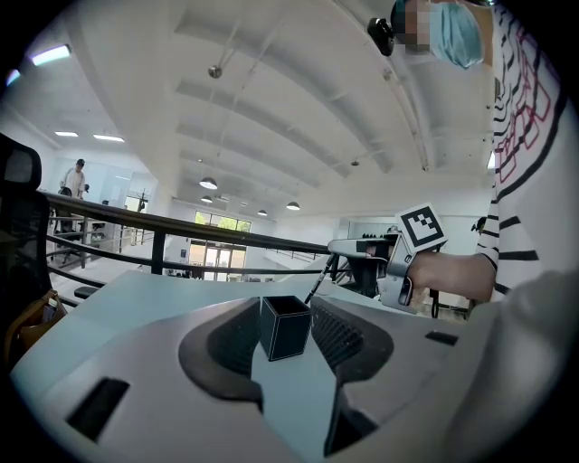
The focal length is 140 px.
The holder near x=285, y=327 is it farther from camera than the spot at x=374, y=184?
no
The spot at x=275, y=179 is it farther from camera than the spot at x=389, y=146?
yes
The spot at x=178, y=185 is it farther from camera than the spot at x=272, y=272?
yes
